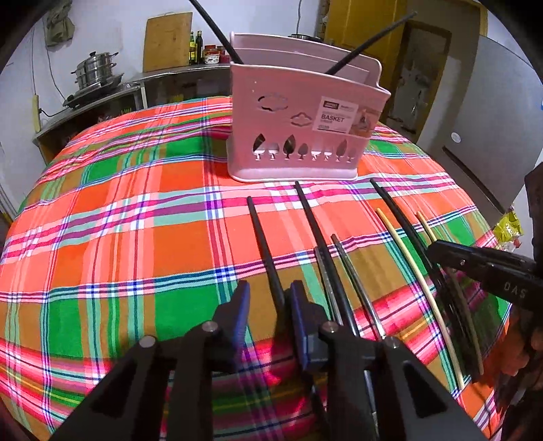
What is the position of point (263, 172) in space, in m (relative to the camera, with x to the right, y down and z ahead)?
(-0.005, -0.057, 0.193)

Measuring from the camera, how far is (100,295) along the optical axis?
0.105 meters

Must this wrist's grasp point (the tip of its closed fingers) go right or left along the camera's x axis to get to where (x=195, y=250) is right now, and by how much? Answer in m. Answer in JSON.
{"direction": "left", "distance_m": 0.050}

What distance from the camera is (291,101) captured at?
0.457 ft

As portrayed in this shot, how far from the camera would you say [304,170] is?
20.0 centimetres

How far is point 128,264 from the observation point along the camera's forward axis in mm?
123

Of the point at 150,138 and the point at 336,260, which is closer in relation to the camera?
the point at 336,260

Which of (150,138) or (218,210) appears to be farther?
(150,138)

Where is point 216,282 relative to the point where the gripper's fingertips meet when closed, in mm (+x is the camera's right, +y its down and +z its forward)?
(-33, -3, -4)

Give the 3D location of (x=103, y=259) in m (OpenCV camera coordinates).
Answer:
(-0.125, 0.020, 0.121)

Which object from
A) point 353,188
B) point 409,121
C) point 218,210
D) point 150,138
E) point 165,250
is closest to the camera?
point 165,250

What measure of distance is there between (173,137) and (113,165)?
0.283ft

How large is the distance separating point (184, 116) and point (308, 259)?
342 millimetres

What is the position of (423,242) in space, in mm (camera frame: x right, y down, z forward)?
(153, 9, 165)

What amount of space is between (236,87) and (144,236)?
0.432 feet

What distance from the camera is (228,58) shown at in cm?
99.6

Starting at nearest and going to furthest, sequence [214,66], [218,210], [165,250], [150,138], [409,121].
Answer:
[165,250], [218,210], [150,138], [214,66], [409,121]

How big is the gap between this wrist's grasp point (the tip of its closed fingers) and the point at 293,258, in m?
0.028

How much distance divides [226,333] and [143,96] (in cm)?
118.1

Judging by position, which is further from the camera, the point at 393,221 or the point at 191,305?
the point at 393,221

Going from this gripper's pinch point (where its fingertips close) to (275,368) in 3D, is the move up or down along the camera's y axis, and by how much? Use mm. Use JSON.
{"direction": "down", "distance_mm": 40}

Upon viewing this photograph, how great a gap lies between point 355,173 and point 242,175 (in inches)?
4.99

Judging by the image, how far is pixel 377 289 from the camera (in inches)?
5.21

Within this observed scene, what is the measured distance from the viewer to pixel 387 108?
2.457 meters

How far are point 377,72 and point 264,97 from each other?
0.131 metres

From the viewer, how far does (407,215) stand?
0.613 feet

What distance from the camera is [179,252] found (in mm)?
136
